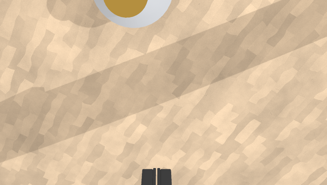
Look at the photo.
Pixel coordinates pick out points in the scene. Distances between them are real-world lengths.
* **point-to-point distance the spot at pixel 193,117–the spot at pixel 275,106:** 10.8 cm
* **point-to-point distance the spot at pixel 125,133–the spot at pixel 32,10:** 19.3 cm
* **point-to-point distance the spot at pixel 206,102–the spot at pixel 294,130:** 13.0 cm
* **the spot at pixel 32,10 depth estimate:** 33.2 cm
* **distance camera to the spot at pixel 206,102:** 38.3 cm
